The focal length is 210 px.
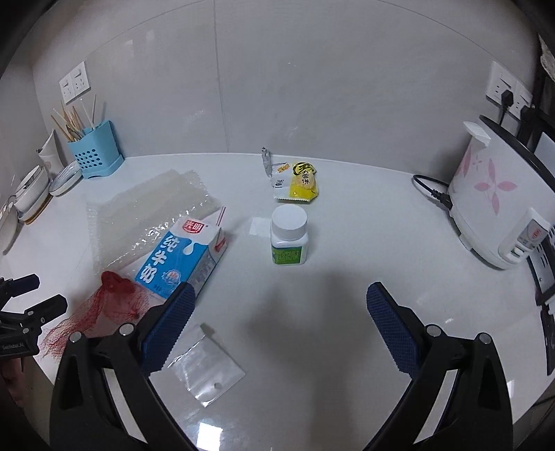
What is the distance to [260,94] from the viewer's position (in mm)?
328

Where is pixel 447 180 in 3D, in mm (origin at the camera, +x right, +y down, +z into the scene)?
(385, -107, 382)

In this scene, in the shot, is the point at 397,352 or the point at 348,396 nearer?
the point at 397,352

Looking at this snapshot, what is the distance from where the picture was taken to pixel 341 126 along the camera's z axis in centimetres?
35.3

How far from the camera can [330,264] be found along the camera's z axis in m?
0.259

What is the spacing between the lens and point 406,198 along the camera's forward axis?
345 millimetres

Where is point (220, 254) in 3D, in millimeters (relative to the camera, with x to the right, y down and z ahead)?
(-79, 36, 262)

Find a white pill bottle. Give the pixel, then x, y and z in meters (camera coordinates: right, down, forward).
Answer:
(290, 233), at (0.007, 0.008, 0.214)

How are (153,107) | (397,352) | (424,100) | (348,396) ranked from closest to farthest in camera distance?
(397,352) → (348,396) → (424,100) → (153,107)

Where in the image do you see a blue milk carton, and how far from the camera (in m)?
(180, 256), 0.217 m

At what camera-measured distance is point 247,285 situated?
0.240m

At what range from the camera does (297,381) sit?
0.553ft

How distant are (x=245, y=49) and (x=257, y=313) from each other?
39.3 centimetres

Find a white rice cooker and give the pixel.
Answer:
(493, 197)

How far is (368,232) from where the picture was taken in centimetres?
29.4

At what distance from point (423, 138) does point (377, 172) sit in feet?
0.414

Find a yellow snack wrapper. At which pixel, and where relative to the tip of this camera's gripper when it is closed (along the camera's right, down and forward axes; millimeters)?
[298,181], offset (23, -105, 195)

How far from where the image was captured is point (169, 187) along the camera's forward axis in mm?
360

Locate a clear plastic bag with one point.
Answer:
(204,368)

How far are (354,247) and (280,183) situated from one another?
153 millimetres

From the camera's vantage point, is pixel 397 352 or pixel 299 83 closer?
pixel 397 352

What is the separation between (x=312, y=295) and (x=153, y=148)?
1.602 ft

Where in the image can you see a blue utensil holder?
[95, 149]
